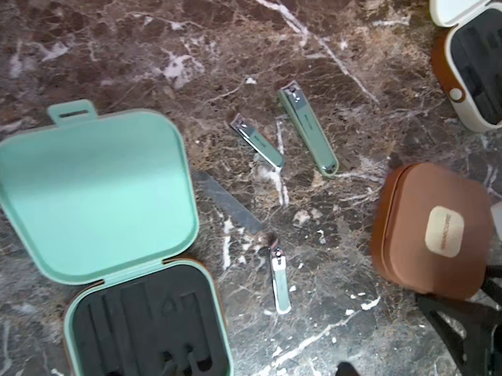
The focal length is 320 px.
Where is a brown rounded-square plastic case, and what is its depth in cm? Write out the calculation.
Pixel: (426, 192)
Endpoints: (419, 292), (447, 169)
Apparent span = sqrt((447 - 419)^2 + (292 - 169)^2) = 126 px
Real span ≈ 10.9 cm
Distance from the camera = focal length * real span / apparent span = 320 * 10.9 / 126 = 27.7 cm
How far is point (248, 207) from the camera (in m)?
0.281
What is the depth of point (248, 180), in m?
0.282
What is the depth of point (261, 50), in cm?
29.2
